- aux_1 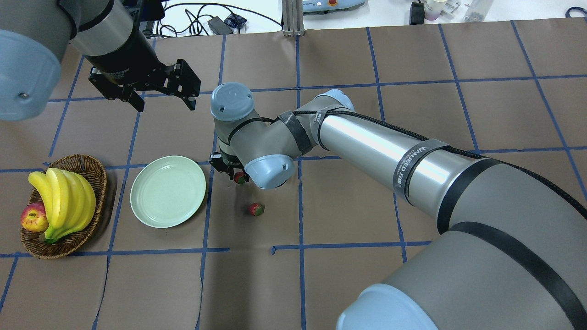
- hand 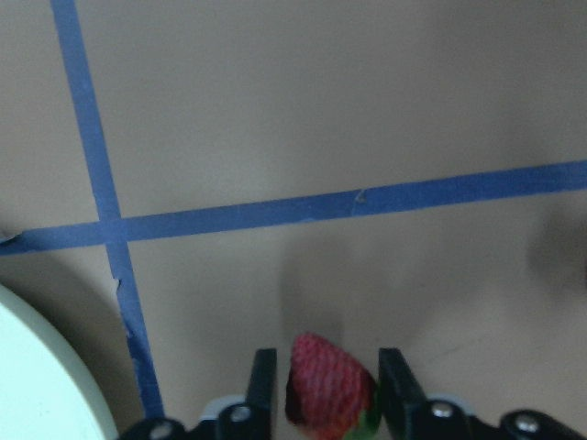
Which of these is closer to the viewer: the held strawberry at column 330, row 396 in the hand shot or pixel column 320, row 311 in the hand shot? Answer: The held strawberry at column 330, row 396 in the hand shot
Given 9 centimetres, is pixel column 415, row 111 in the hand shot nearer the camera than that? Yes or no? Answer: No
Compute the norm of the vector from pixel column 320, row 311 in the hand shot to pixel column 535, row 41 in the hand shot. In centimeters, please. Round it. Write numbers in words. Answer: Twelve centimetres
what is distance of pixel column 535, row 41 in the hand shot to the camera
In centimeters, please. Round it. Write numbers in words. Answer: Fourteen centimetres
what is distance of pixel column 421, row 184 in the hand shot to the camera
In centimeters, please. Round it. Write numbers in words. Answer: Fifteen centimetres
